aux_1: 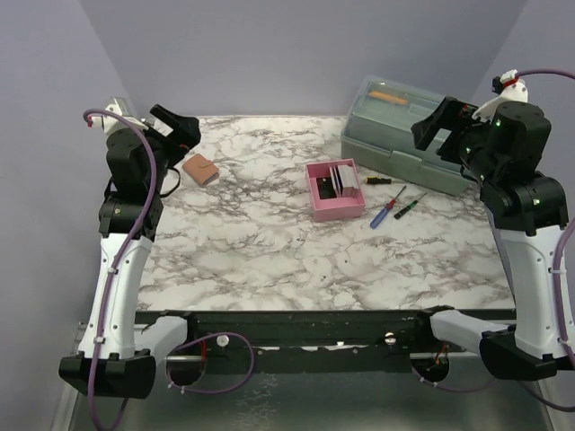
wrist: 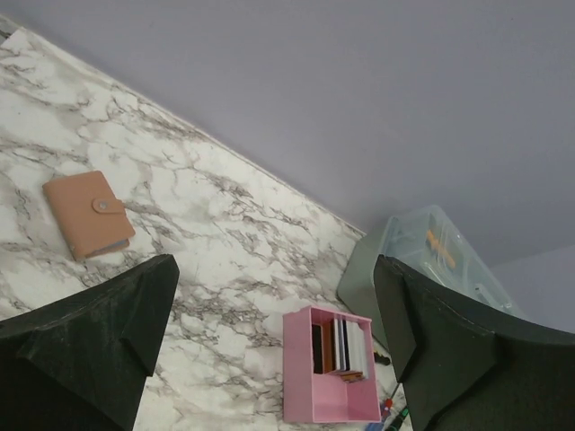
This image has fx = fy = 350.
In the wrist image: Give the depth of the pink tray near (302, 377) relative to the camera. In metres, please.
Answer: 0.539
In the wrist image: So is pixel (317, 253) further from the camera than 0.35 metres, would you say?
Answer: Yes.
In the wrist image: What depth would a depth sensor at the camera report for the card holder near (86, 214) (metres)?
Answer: 0.455
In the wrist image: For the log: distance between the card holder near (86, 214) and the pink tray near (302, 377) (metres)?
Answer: 0.387
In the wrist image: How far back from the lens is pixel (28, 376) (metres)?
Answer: 0.067
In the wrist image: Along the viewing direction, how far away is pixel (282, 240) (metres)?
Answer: 0.692
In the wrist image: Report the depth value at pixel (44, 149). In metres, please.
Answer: 0.472
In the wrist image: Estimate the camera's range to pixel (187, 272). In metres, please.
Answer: 0.537
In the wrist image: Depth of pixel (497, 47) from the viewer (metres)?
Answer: 0.499
